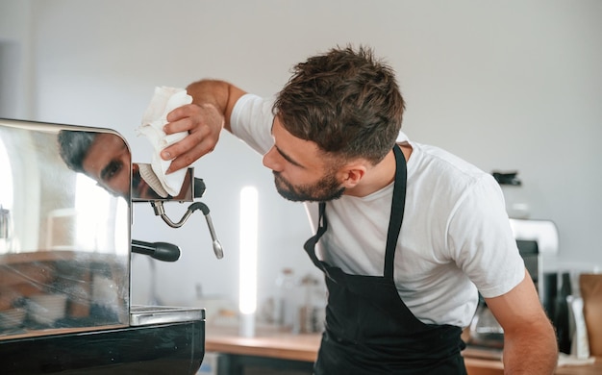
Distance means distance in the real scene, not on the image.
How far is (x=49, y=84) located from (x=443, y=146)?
252 cm

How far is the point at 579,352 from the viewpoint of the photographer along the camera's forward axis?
8.07 feet

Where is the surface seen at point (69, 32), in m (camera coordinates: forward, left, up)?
(4.35, 1.32, 0.88)

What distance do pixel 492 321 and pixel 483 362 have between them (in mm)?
185

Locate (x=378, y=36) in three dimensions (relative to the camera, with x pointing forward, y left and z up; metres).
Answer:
(3.10, -0.31, 0.61)

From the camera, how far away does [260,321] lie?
3441 mm

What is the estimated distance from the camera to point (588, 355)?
8.15 feet

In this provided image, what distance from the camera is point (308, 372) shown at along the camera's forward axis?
8.81ft

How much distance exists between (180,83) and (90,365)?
111 inches

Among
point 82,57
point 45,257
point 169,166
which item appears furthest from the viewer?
point 82,57

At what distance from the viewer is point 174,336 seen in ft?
3.98

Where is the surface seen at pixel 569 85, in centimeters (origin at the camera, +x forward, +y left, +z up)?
(268, -94, 36)

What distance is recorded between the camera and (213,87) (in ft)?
6.09

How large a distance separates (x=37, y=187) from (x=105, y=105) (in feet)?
10.4

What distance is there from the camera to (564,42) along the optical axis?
8.85ft

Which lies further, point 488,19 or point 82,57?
point 82,57

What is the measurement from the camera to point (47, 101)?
4406 millimetres

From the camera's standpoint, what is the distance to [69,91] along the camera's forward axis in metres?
4.32

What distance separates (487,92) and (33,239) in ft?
7.00

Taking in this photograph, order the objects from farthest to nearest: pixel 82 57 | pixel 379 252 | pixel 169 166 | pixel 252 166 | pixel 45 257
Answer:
pixel 82 57 → pixel 252 166 → pixel 379 252 → pixel 169 166 → pixel 45 257

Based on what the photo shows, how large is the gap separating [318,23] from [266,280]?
3.82 ft

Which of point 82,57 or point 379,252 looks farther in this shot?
point 82,57

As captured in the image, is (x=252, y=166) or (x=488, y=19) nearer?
(x=488, y=19)
